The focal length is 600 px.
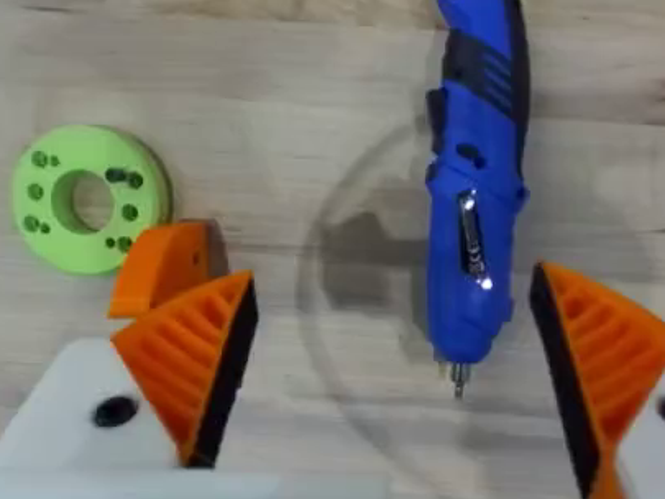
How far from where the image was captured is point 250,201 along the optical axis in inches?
14.52

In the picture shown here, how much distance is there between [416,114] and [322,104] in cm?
5.5

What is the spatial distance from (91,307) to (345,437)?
18.0cm

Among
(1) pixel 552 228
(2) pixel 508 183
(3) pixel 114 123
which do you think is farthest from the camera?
(3) pixel 114 123

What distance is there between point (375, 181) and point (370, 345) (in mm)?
101

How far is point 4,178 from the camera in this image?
1.276ft

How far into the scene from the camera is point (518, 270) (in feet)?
1.152

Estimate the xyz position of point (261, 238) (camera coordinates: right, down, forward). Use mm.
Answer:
(-42, -6, 371)

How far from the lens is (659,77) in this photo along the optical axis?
0.327 metres

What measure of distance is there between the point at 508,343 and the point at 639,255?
0.306 ft

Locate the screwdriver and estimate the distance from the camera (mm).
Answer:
(480, 228), 309 mm

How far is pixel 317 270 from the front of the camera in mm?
368

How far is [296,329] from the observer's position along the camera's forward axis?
1.229ft

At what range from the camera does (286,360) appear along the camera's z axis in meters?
0.378

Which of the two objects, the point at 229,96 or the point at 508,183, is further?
the point at 229,96

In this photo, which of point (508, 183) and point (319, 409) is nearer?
point (508, 183)

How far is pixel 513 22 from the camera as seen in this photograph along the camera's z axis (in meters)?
0.304

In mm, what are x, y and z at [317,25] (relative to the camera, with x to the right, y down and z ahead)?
(-8, -130, 351)
